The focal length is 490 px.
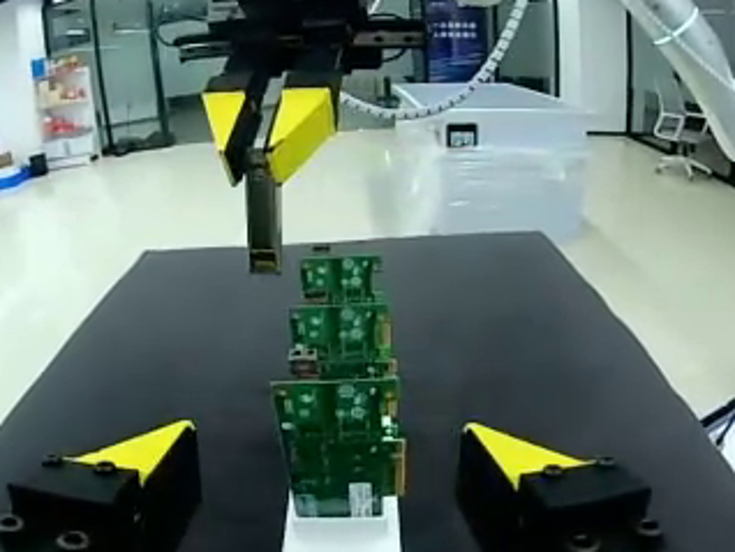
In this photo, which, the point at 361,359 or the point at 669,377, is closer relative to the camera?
the point at 361,359

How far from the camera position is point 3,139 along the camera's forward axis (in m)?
4.714

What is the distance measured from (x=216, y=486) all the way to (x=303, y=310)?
17.2cm

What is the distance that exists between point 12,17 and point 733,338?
7405mm

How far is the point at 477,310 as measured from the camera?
1.946 ft

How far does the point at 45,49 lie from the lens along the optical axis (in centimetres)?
480.0

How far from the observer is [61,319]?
2075 millimetres

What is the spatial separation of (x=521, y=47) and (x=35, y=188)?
5720 millimetres

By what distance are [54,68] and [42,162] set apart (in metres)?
1.201

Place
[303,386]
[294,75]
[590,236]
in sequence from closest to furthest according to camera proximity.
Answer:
[294,75] < [303,386] < [590,236]

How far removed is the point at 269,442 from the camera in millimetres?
400

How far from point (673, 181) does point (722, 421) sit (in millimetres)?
3864

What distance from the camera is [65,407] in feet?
1.381

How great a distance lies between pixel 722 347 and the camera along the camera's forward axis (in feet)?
5.465

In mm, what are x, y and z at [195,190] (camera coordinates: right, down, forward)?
(-1464, -722, 3919)

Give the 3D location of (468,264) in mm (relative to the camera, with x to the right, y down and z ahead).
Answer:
(150, -17, 716)

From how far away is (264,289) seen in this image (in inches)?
25.89

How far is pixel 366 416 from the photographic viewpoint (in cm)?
25.0

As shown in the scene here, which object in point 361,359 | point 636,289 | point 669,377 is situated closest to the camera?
point 361,359

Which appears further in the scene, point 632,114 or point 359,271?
point 632,114

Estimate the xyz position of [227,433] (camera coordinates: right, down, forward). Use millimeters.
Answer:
(-124, 142, 408)

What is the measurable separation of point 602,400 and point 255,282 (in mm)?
479
